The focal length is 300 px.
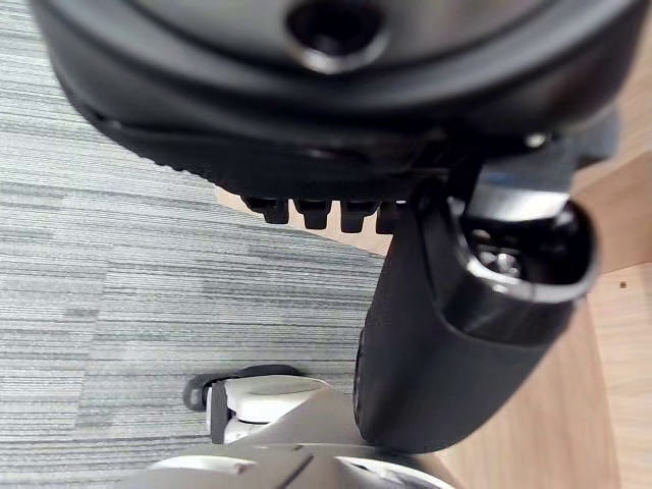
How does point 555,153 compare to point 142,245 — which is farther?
point 142,245

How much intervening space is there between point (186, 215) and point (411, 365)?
605 millimetres

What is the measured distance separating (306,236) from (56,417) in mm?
491

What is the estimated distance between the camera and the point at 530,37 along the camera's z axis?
1.41 inches

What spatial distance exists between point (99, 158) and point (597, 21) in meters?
0.72

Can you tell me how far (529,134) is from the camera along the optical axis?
0.05m

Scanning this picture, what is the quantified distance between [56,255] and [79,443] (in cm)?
30.3

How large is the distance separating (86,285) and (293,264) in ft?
1.14

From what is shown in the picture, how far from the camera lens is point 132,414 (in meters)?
0.48

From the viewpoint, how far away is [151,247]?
1.798ft

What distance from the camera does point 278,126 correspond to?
0.151ft

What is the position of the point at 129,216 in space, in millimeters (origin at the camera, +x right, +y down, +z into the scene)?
(-378, -77, 551)

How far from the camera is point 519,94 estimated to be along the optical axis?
4.0 cm

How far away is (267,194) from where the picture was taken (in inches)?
2.91

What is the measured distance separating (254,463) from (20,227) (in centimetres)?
67.1

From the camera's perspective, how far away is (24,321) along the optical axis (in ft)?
1.56

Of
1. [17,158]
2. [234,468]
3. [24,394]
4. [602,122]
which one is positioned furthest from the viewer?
[17,158]

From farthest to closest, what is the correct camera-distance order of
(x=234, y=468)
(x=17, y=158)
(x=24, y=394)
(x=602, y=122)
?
(x=17, y=158) > (x=24, y=394) > (x=234, y=468) > (x=602, y=122)

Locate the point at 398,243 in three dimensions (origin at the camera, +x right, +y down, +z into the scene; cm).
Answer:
(1.3, -0.3, 6.4)

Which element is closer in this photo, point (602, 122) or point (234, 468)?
point (602, 122)

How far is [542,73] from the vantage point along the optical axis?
0.125 feet

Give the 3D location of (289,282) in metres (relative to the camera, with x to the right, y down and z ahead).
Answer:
(-0.097, 0.046, 0.594)
